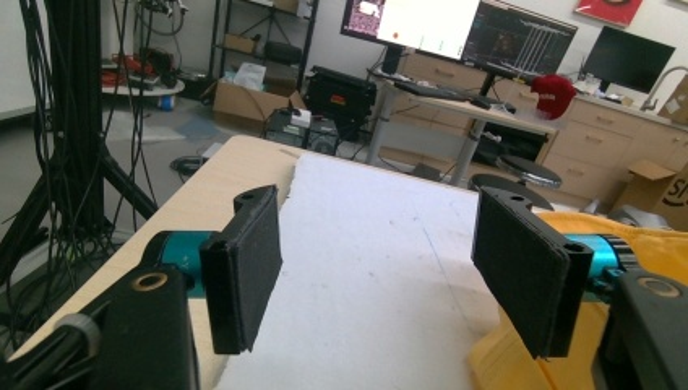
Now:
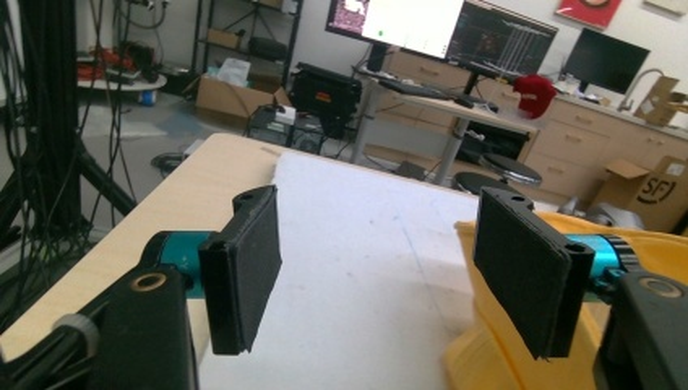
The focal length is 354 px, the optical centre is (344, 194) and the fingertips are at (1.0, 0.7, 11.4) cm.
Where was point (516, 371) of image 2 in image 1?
[546, 371]
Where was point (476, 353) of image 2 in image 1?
[503, 353]
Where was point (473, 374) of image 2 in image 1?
[500, 374]
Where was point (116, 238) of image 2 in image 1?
[140, 238]
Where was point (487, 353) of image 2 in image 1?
[516, 353]
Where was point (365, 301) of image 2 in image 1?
[388, 300]
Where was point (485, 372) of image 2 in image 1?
[514, 373]
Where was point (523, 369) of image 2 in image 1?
[552, 369]
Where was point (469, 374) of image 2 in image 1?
[496, 374]
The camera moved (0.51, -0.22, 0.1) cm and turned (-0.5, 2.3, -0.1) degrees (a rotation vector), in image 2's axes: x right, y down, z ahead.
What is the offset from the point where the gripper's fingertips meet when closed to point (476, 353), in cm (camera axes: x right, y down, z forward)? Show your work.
Same point in image 1: (503, 353)
Lens distortion: small
Without the rotation = (503, 353) rotated by (0.5, -2.3, 0.1) degrees = (485, 347)
Disparity in x = 485 - 476 = 9 px, too small to triangulate
Depth ≈ 16.2 cm
Right of the camera = (x - centre x) × depth / focal length = (476 - 344) × 16.2 / 354 = 6.0 cm
Down from the camera = (y - centre y) × depth / focal length = (353 - 194) × 16.2 / 354 = 7.3 cm
Offset = (right, down, depth) - fingertips = (6.0, 7.3, 16.2) - (1.0, 0.7, 11.4) = (5.0, 6.6, 4.8) cm
Is that point where the fingertips would close? no
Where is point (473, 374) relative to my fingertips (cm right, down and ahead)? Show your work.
Same point in image 1: (500, 374)
Lens distortion: small
Without the rotation = (500, 374) rotated by (0.5, -2.3, 0.1) degrees = (482, 367)
Disparity in x = 482 - 473 = 9 px, too small to triangulate
Depth ≈ 16.4 cm
Right of the camera = (x - centre x) × depth / focal length = (473 - 344) × 16.4 / 354 = 6.0 cm
Down from the camera = (y - centre y) × depth / focal length = (374 - 194) × 16.4 / 354 = 8.3 cm
Offset = (right, down, depth) - fingertips = (6.0, 8.3, 16.4) - (1.0, 0.7, 11.4) = (5.0, 7.6, 5.0) cm
Is that point where the fingertips would close? no
